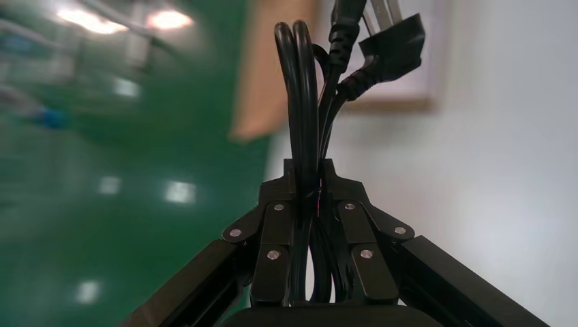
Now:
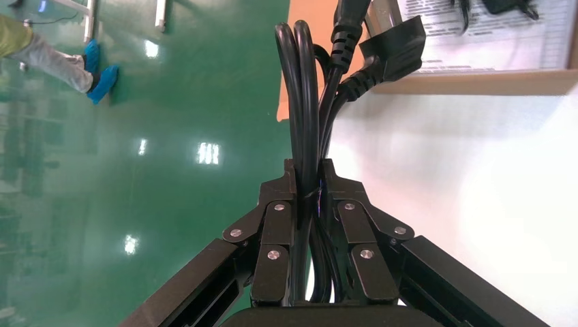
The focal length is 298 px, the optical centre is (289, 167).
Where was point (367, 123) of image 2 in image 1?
hidden
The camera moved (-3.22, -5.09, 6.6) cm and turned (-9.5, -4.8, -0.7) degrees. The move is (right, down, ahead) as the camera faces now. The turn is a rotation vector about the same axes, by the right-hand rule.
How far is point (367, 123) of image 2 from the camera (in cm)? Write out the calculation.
In image 1: hidden, so can't triangulate
Depth ≈ 35.5 cm
